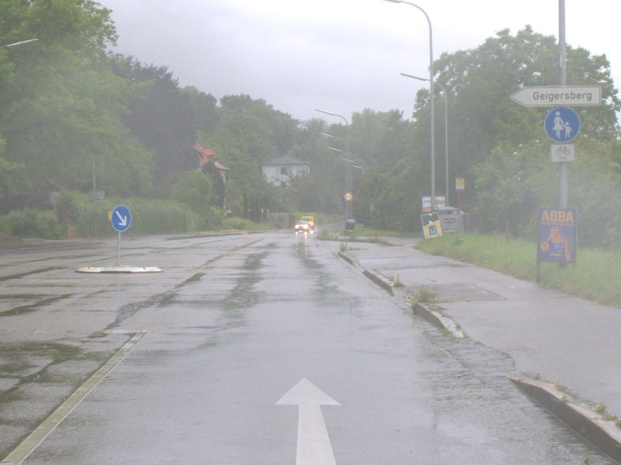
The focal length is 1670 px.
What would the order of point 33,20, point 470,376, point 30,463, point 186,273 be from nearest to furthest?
point 30,463 → point 470,376 → point 186,273 → point 33,20

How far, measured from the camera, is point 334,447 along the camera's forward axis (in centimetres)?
1048

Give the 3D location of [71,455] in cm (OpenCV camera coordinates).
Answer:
(-146, 135, 1017)

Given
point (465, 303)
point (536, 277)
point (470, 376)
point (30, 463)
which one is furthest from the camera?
point (536, 277)

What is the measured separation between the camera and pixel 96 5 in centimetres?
7978

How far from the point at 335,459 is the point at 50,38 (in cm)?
6886

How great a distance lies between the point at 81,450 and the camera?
402 inches

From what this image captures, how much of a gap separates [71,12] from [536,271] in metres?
50.4

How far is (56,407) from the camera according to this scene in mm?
12324

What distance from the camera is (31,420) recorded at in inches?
459

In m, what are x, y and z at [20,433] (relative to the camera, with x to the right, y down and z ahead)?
(-1.91, 1.31, 10.99)

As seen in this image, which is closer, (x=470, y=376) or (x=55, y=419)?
(x=55, y=419)

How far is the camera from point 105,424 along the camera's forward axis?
1149cm

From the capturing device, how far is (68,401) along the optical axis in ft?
41.7

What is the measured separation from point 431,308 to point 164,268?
15.0 metres

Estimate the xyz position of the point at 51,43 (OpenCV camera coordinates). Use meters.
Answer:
(-12.06, -8.75, 77.61)

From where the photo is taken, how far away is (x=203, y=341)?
726 inches

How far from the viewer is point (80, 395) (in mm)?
13141

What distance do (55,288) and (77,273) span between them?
24.4ft

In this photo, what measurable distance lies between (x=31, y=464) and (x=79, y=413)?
244cm

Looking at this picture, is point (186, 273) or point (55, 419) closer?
point (55, 419)

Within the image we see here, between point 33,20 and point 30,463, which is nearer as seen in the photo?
point 30,463

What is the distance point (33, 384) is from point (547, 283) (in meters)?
15.7
